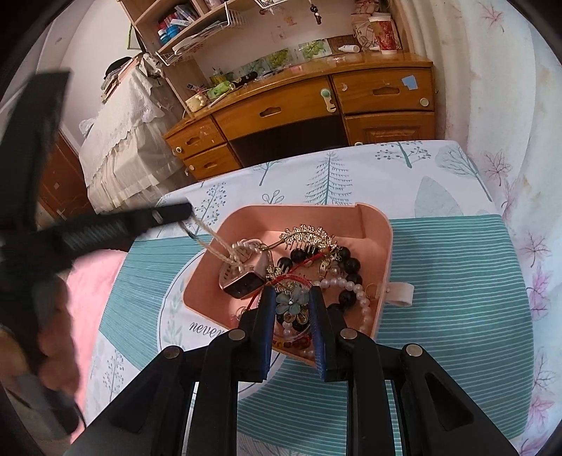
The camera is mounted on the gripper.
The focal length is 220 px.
viewer distance to the surface at 240,120: 76 cm
further back: the surface at 184,196 or the blue flower clip at 292,303: the surface at 184,196
closer: the pink tray at 381,225 or the gold comb at 311,233: the pink tray
the surface at 389,84 depth value: 50 cm
measured depth of the surface at 181,85: 89 cm
the surface at 292,414 range from camera: 14 cm
depth at the surface at 367,122: 64 cm
